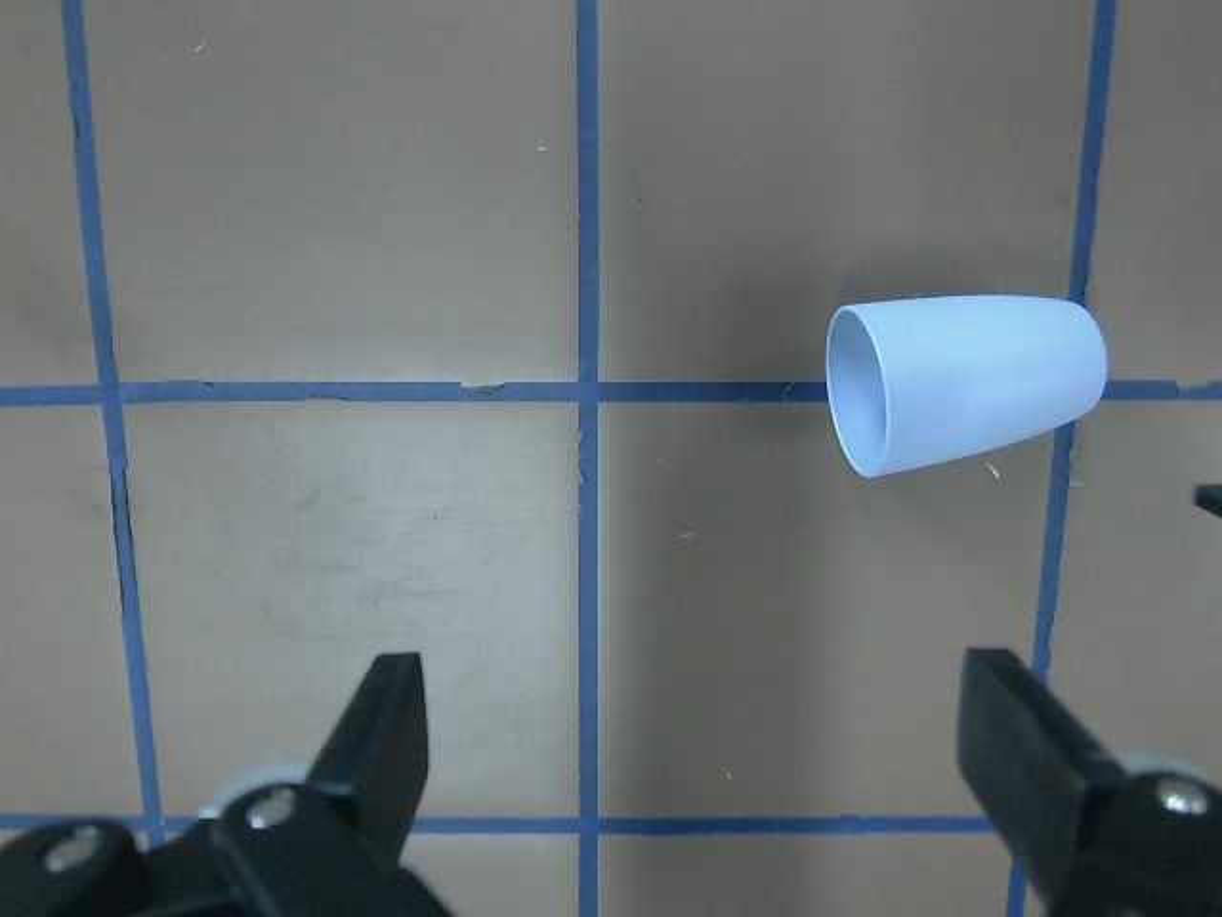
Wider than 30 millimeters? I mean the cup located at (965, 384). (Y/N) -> Y
